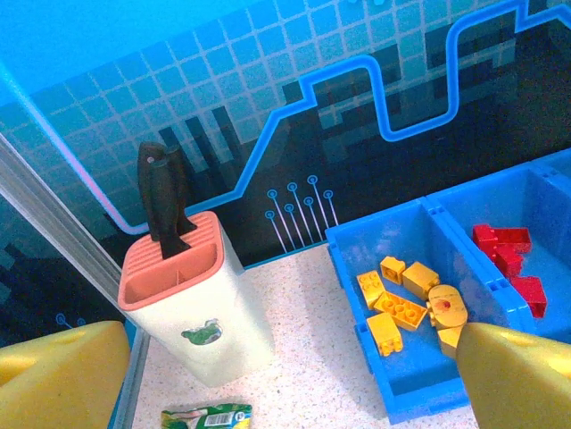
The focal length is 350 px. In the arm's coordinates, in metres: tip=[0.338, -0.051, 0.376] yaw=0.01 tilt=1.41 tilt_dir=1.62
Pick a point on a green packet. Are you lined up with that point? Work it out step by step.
Green packet: pixel (207, 416)
Going straight down, the gripper lands: below the image
Offset right in the image ~ -0.213 m
Offset up in the image ~ 0.147 m
Image right, in the arm's axes = (cos(yaw), sin(yaw)) = (cos(0.01), sin(0.01)) = (1.000, 0.010)
Image up, in the arm's axes = (-sin(yaw), cos(yaw)) = (-0.010, 1.000)
Move = offset right * image right + offset up * image up = -0.213 * (1.000, 0.010) + 0.147 * (-0.010, 1.000) = (-0.214, 0.145) m
Target = tip + move = (0.338, -0.051) + (-0.214, 0.145) = (0.124, 0.094) m
Length of the move = sqrt((-0.214)**2 + 0.145**2) = 0.258 m
Lined up (within 0.02 m)? 0.258 >= 0.02, so no
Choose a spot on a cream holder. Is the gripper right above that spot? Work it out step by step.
Cream holder: pixel (192, 296)
Going straight down, the gripper lands: below the image
Offset right in the image ~ -0.166 m
Offset up in the image ~ 0.200 m
Image right, in the arm's axes = (cos(yaw), sin(yaw)) = (cos(0.01), sin(0.01)) = (1.000, 0.010)
Image up, in the arm's axes = (-sin(yaw), cos(yaw)) = (-0.010, 1.000)
Move = offset right * image right + offset up * image up = -0.166 * (1.000, 0.010) + 0.200 * (-0.010, 1.000) = (-0.168, 0.198) m
Target = tip + move = (0.338, -0.051) + (-0.168, 0.198) = (0.170, 0.147) m
Length of the move = sqrt((-0.168)**2 + 0.198**2) = 0.260 m
Lined up (within 0.02 m)? 0.260 >= 0.02, so no
